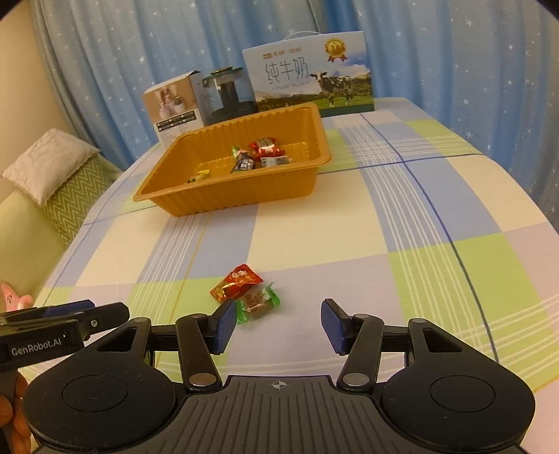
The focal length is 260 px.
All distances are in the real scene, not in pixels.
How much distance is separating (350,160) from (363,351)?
0.37 m

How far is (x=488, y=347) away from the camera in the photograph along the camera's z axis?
145mm

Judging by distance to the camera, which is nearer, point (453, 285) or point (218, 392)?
point (218, 392)

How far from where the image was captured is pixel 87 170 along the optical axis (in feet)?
3.31

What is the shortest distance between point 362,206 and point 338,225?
0.04 meters

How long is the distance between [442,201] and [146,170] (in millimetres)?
634

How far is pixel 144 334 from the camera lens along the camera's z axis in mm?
75

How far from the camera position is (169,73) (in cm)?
82.6

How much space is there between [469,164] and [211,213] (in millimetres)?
404

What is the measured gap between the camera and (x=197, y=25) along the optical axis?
2.125 feet

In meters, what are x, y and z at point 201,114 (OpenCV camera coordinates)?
(-0.190, -0.314, 0.570)

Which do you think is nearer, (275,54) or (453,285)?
(453,285)

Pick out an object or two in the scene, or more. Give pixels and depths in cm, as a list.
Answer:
- milk carton [309, 78]: 50.3 cm

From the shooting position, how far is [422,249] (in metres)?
0.23

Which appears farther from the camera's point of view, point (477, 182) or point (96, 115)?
point (96, 115)

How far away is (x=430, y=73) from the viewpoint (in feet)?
1.80

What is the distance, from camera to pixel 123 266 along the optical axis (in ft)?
1.07

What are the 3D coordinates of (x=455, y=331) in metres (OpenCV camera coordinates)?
(0.142, 0.073, 0.166)
